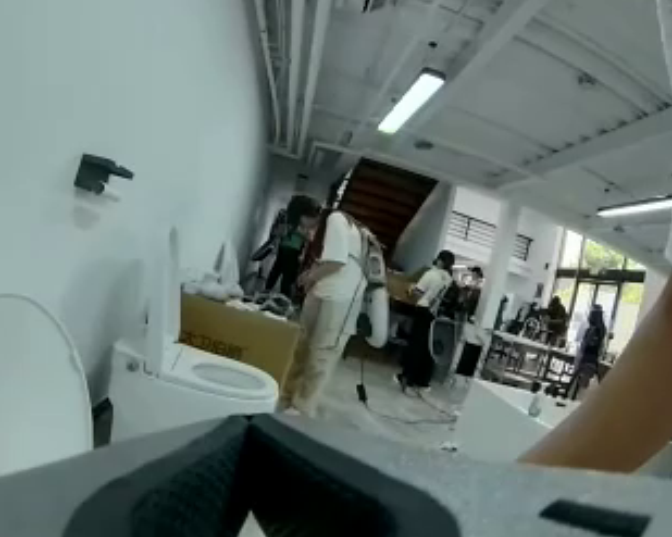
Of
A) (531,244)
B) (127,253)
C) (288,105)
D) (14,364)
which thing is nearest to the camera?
(14,364)

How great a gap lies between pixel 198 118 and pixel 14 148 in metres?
1.24

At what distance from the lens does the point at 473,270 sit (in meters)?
4.96

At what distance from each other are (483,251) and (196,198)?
436.3 centimetres

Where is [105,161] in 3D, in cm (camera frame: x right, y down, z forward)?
(-62.5, -30.3, 73.2)

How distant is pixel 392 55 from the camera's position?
8.746 ft

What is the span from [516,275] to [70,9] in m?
5.79

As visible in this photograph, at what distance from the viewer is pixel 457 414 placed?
3278 mm

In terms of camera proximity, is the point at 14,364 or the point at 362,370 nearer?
the point at 14,364

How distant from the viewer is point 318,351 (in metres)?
1.94

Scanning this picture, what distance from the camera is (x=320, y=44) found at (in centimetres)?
216.7

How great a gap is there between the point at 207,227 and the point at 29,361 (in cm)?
222.8

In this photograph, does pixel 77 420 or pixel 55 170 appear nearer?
pixel 77 420

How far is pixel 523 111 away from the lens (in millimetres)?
3091

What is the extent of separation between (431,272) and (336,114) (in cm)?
224.2

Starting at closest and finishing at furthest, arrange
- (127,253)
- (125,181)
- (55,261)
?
(55,261) < (125,181) < (127,253)

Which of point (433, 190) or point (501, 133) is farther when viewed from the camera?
point (433, 190)

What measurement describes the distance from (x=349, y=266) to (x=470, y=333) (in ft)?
10.45

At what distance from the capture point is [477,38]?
216.9cm

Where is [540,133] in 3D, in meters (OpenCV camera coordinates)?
(2.298, -1.414, 3.380)

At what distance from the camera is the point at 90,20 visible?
1.813 ft

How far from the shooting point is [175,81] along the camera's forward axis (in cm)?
116.1

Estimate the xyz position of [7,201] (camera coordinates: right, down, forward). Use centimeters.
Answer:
(-70.6, -14.9, 48.0)
